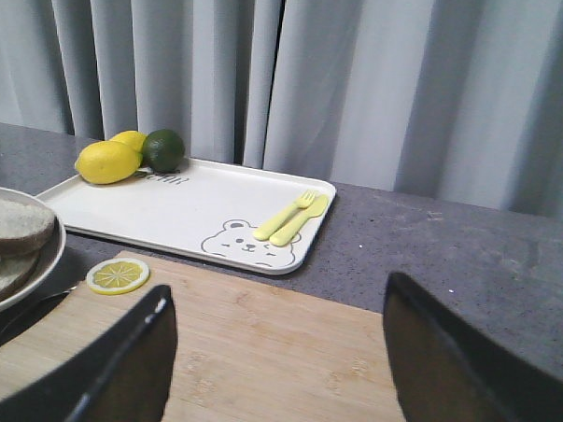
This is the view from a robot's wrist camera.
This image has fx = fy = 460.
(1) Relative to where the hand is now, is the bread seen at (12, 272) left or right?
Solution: left
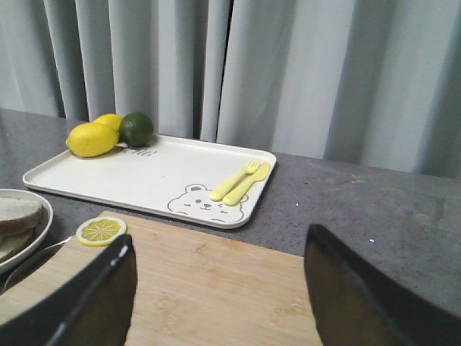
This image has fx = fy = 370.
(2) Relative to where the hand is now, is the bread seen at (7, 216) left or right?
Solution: left
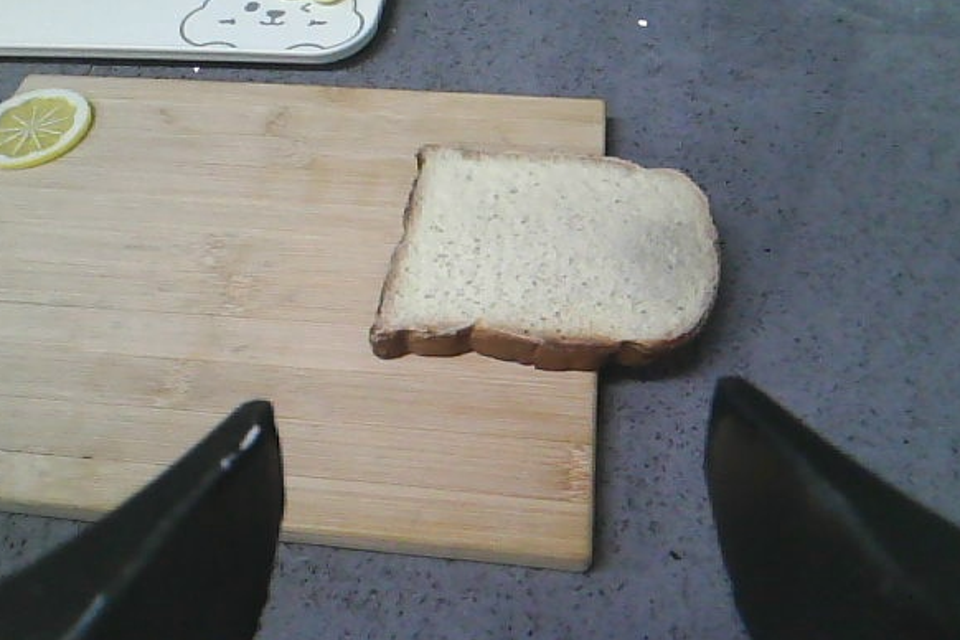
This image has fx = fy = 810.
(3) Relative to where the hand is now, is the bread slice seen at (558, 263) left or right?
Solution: right
